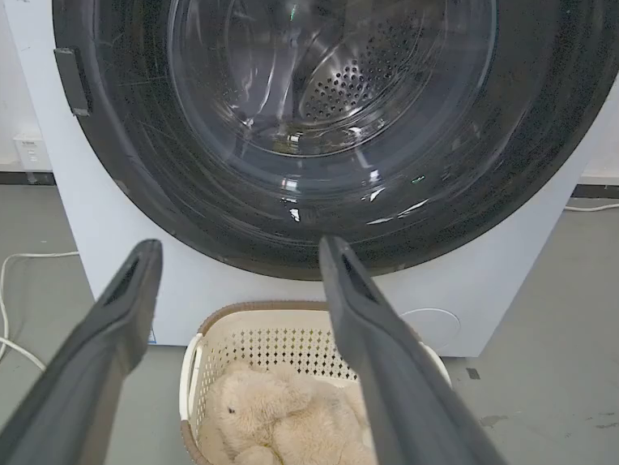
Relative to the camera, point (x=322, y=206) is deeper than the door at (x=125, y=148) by 7.7 centimetres.
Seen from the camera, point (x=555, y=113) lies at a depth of 38.5 centimetres.
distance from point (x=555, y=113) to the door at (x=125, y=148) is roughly 40.9 centimetres
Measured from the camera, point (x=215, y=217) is 43.9 centimetres away.
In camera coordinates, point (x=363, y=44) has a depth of 42.3 centimetres.
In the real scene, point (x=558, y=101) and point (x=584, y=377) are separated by 54.2 centimetres, point to point.
